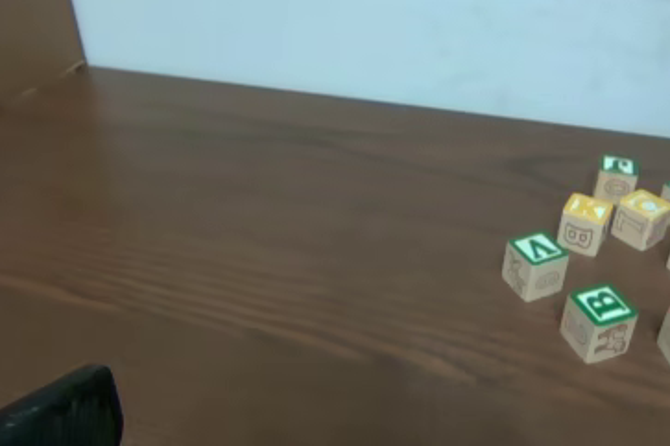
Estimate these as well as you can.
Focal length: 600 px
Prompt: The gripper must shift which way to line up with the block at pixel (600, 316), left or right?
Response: Right.

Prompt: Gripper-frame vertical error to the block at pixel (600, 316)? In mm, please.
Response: Down 140 mm.

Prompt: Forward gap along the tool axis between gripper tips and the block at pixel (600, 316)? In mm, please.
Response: 201 mm.

